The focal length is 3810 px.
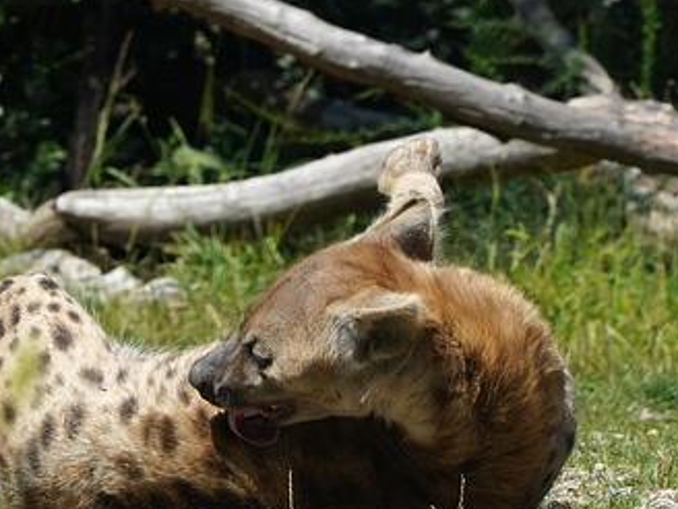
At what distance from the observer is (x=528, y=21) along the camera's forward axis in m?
22.0

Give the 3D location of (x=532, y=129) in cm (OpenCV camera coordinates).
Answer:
(92, -60, 1818)

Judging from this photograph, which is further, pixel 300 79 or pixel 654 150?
pixel 300 79

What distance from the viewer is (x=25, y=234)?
2055 cm

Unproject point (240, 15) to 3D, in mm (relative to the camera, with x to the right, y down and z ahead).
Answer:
(-487, -1185, 18886)

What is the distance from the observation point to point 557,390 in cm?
1053

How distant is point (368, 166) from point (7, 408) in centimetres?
839

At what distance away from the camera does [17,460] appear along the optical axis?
10.6 m

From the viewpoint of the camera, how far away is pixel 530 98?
1824 centimetres

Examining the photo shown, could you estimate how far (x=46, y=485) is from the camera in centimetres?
1047

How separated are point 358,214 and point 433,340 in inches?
436

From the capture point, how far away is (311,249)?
2056 cm

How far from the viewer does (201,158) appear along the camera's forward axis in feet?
70.9

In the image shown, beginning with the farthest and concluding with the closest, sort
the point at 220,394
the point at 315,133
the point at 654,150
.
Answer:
the point at 315,133 → the point at 654,150 → the point at 220,394

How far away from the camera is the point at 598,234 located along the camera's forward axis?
19384 millimetres

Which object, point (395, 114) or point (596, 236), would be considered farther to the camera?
point (395, 114)

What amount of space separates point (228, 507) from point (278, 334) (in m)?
0.54

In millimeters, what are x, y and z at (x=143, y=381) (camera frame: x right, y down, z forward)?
(-553, 360, 10783)

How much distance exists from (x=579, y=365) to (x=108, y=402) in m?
6.63

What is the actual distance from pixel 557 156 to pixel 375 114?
4.80 meters

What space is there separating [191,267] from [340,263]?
9.33m

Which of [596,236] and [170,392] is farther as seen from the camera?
[596,236]

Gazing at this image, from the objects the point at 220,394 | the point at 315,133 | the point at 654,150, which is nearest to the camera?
the point at 220,394
